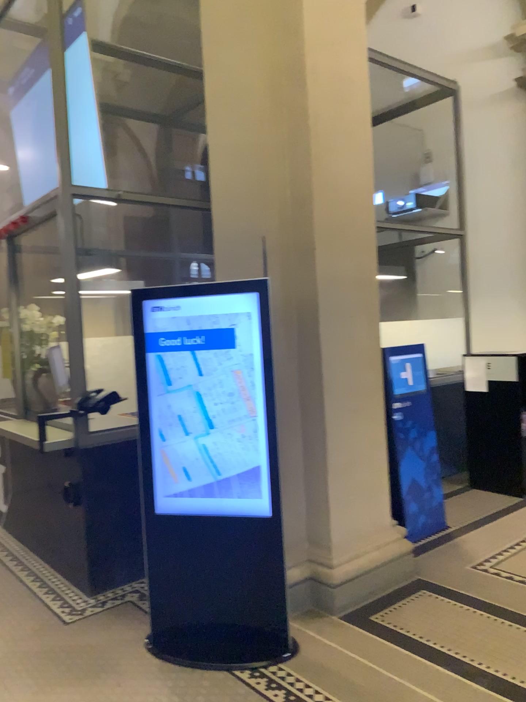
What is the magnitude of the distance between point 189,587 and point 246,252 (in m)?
1.86

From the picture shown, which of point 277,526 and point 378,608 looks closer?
point 277,526

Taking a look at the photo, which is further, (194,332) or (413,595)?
(413,595)

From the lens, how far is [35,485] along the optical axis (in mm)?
3727

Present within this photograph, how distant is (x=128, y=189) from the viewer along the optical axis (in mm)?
4137

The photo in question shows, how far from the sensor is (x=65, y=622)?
3234 mm

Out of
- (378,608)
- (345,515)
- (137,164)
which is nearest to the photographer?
(378,608)

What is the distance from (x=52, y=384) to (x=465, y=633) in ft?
8.86

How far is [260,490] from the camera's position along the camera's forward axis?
2.88 metres

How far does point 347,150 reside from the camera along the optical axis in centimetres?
333

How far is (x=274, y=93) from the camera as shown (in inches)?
133

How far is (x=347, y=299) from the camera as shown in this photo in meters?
3.46

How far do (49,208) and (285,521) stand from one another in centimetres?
255

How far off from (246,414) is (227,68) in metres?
2.01

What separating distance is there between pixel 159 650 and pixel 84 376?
162 centimetres

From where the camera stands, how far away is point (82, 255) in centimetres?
368

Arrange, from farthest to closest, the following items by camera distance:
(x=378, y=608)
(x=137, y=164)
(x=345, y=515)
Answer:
(x=137, y=164) > (x=345, y=515) > (x=378, y=608)

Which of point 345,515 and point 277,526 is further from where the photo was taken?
point 345,515

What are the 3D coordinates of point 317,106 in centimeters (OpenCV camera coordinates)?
(31, -133, 328)

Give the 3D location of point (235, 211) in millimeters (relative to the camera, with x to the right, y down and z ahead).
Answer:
(-155, -781, 3459)

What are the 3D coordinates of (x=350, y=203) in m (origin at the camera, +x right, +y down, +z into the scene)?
(0.52, -0.82, 3.43)

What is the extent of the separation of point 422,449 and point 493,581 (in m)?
1.01

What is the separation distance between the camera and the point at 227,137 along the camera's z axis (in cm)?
343
